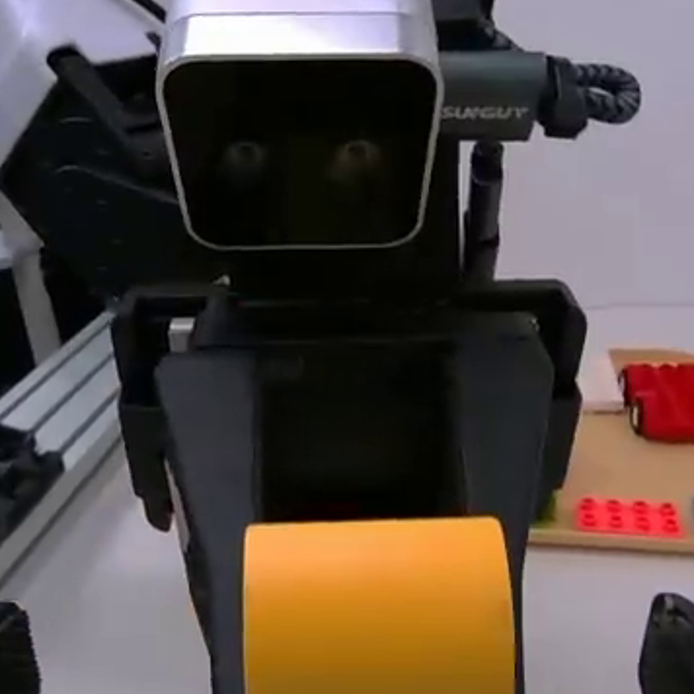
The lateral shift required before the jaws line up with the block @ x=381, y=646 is 5 millimeters right.
